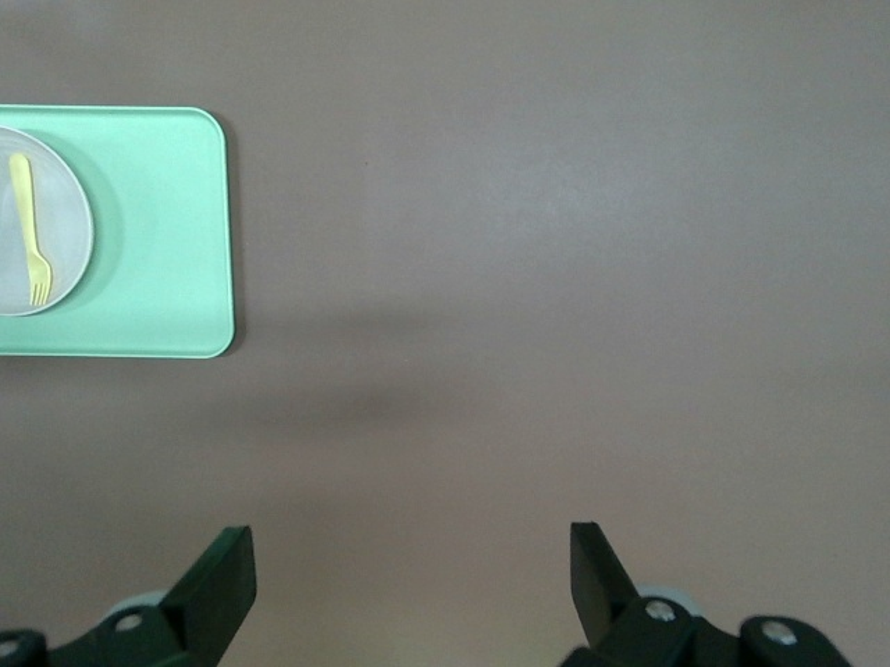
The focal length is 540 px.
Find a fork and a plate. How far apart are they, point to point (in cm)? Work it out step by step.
Fork: at (28, 231), depth ≈ 58.1 cm
Plate: at (63, 235), depth ≈ 58.2 cm
Difference across the image ≈ 3.7 cm
Depth difference = 58.2 − 58.1 = 0.1 cm
Total distance = √(difference across the image² + depth difference²) = √(3.7² + 0.1²) = 3.7 cm
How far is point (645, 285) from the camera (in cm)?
58.0
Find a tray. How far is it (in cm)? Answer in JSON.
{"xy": [153, 235], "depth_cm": 58.2}
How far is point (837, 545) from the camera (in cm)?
62.4
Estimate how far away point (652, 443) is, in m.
0.609
